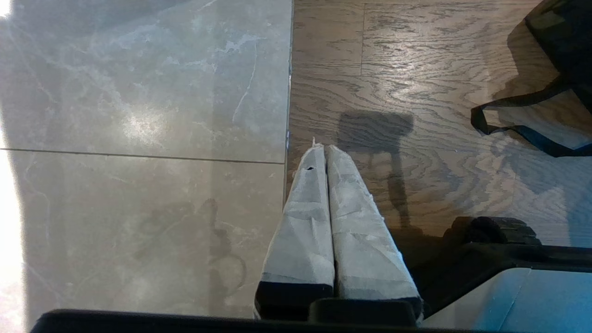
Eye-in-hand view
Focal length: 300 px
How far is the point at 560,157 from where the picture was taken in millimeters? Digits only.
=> 516
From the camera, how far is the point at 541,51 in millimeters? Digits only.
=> 500
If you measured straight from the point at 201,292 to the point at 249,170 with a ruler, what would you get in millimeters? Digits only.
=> 248
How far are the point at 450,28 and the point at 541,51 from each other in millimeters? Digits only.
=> 162
